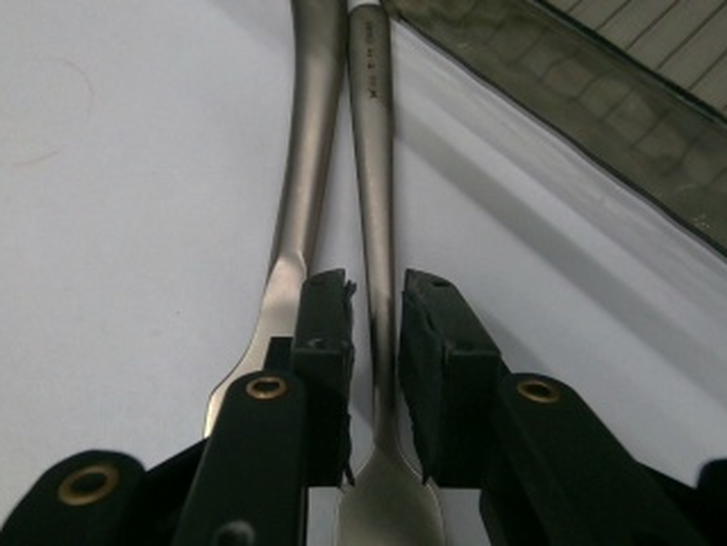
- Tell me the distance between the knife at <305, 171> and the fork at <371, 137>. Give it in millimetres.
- Close to 20 millimeters.
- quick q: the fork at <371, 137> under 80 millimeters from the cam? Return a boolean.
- False
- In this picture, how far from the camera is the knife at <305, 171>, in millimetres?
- Around 132 millimeters.
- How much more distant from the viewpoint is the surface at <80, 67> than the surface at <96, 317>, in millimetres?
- The gap is 27 millimeters.
